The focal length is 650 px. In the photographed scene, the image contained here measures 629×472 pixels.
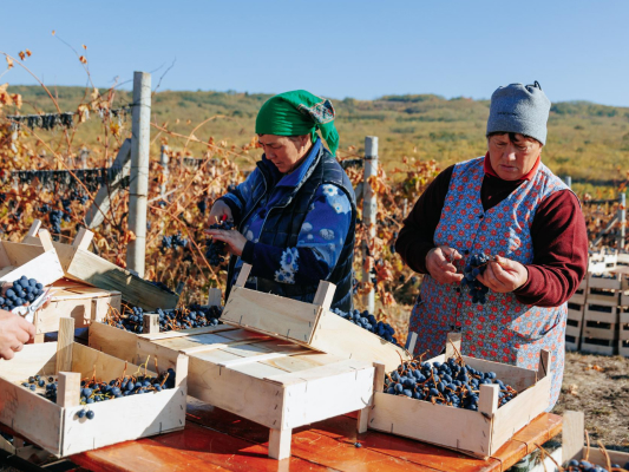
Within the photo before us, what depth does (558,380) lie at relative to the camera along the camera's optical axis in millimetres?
2471

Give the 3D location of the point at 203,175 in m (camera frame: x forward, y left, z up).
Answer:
(7.97, 1.34, 0.74)

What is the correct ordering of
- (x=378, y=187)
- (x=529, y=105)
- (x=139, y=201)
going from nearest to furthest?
(x=529, y=105) → (x=139, y=201) → (x=378, y=187)

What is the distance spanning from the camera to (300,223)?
2750 mm

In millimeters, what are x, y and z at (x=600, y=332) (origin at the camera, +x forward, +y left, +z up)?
(7484, -3295, -1110)

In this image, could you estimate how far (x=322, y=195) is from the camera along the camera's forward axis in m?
2.70

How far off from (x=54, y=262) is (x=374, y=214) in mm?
3696

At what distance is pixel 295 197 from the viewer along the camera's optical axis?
2.77 meters

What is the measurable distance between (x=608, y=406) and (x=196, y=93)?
63.1 m

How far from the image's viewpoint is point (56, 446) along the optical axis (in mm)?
1726

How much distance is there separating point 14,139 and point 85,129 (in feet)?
127

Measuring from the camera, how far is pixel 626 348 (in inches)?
292

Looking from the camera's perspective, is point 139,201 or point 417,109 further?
point 417,109

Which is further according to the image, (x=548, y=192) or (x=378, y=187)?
(x=378, y=187)

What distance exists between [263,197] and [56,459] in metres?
1.65

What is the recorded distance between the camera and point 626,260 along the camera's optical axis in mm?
10104

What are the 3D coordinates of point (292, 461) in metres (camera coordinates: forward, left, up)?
(1.78, 0.06, -0.62)

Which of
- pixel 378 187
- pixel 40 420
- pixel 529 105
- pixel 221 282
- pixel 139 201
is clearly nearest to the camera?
pixel 40 420

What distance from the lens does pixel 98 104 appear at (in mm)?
4902

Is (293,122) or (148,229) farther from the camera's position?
(148,229)

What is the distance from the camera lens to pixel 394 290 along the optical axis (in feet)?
32.6

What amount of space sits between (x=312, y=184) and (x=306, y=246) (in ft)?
0.94

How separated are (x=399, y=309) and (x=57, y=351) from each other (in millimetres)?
6955
